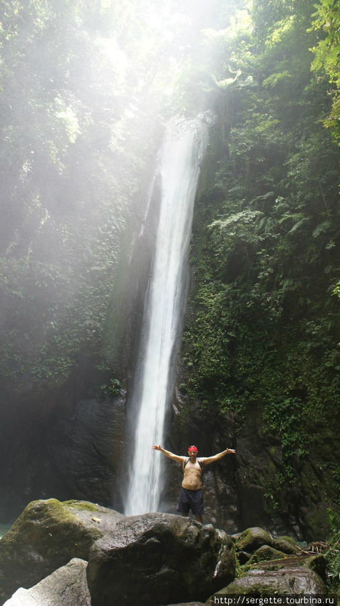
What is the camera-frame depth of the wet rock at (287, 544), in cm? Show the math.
Edge pixels: (275, 539), (299, 552)
Actual span parallel to the image plane ≈ 42.6 cm
Span in the image = √((299 − 275)² + (552 − 539)²) = 27 px
Focal length ≈ 340 px
Distance from the camera = focal length × actual span / span in the image = 340 × 42.6 / 27 = 536.4 cm
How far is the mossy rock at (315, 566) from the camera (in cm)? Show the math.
Edge pixels: (323, 554), (323, 580)
Actual span parallel to the image plane ≈ 31.3 cm
Span in the image = 580 − 554 = 26 px
Distance from the camera = focal length × actual span / span in the image = 340 × 31.3 / 26 = 409.3 cm
